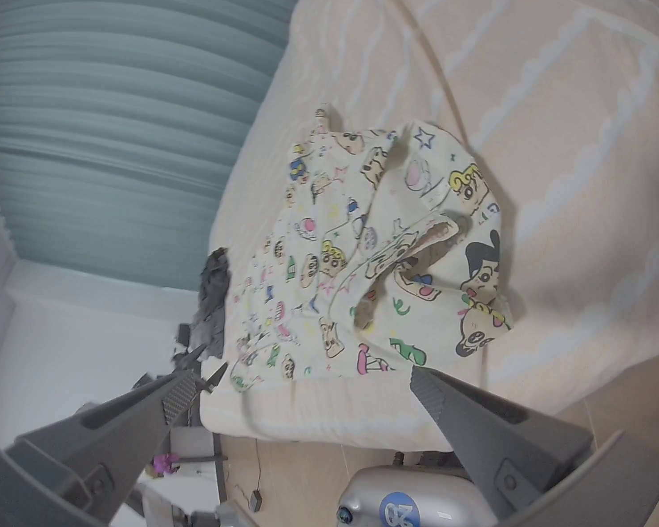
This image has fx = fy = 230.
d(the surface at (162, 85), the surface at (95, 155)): 0.789m.
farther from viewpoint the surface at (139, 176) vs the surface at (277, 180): The surface at (139, 176).
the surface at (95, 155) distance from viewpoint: 1.090m.
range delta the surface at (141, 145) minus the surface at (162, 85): 0.225m.
